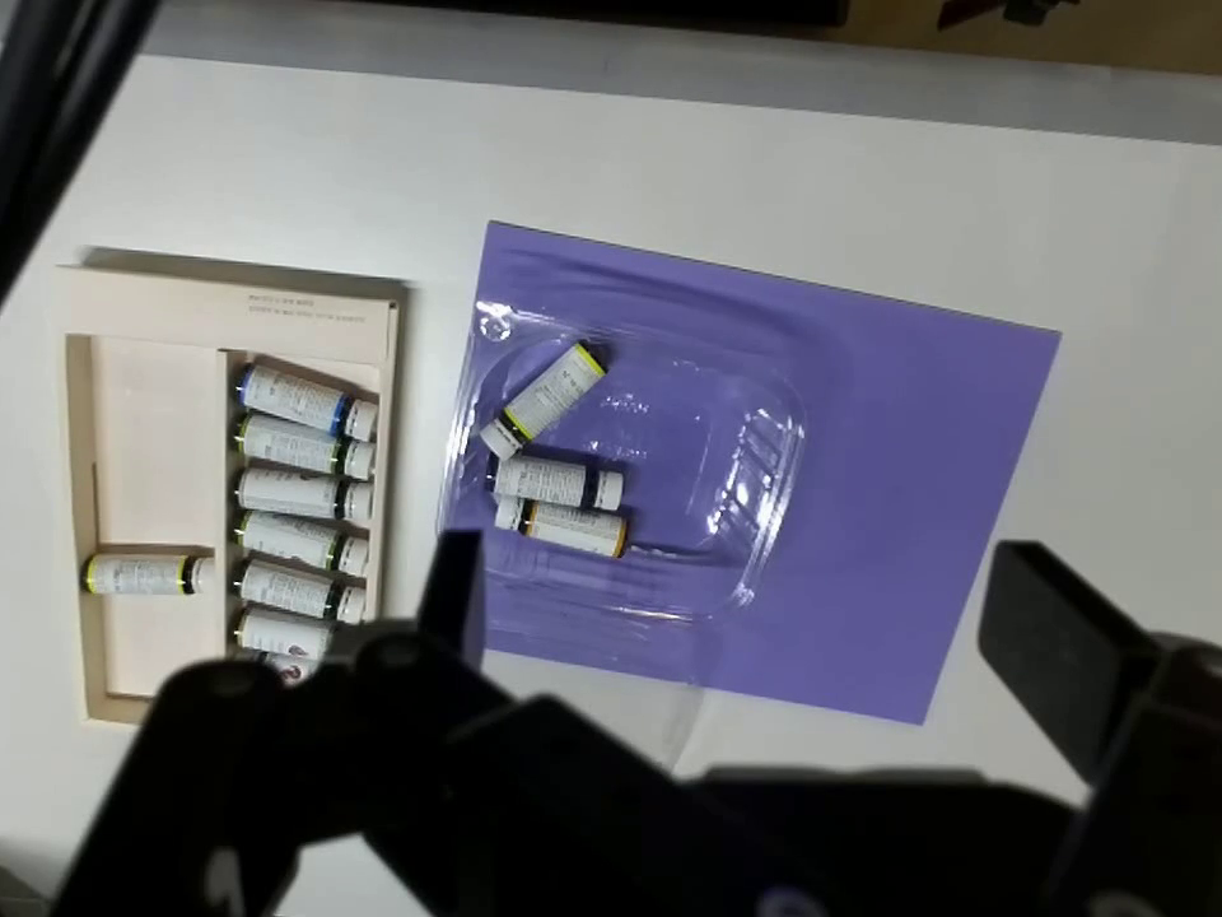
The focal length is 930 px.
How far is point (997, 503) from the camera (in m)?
0.566
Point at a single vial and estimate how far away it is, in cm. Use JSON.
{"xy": [139, 575], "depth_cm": 55.7}
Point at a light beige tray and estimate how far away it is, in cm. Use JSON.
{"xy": [211, 303], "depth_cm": 50.2}
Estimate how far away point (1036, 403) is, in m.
0.547
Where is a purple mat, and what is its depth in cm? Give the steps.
Position in the image: (904, 446)
Edge pixels: (695, 683), (774, 276)
Span in the image = sqrt((774 - 695)^2 + (683 - 276)^2) = 415 px
True span ≈ 25.9 cm
Distance = focal length * true span / span in the image = 930 * 25.9 / 415 = 58.0 cm
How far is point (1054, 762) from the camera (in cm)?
62.6
